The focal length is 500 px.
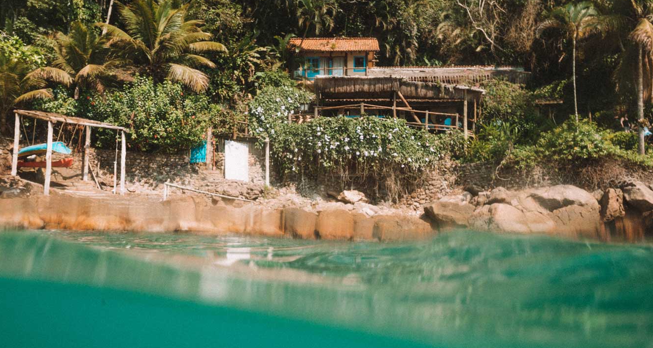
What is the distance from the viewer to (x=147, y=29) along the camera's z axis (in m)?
20.8

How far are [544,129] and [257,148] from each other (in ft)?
39.6

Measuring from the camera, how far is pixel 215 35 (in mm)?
24889

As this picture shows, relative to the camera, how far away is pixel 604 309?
28.5ft

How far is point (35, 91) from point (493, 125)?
18.4 metres

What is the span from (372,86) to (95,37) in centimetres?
1159

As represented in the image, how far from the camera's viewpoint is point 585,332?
8.45 metres

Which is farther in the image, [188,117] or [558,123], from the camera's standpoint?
[558,123]

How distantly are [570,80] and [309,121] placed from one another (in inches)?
526

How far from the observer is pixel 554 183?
18832 millimetres

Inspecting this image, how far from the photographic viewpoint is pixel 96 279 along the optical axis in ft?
38.9

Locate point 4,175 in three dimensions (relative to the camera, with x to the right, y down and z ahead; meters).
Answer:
(-10.21, 0.06, 15.82)

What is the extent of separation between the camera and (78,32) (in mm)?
19902

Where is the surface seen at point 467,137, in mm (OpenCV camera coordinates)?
(6018, -1553, 21491)

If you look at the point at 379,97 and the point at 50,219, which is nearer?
the point at 50,219

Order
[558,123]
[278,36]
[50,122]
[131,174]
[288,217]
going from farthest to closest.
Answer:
[278,36], [558,123], [131,174], [50,122], [288,217]

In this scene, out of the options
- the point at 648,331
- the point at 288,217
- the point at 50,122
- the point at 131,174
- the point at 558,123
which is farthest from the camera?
the point at 558,123

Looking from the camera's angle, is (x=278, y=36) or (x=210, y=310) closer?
(x=210, y=310)

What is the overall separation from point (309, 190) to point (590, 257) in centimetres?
1206

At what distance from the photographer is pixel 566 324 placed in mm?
8603

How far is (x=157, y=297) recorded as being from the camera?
1176 centimetres

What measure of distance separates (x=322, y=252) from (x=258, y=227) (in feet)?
4.86

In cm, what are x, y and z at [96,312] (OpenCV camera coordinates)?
(-622, 375, 1356)
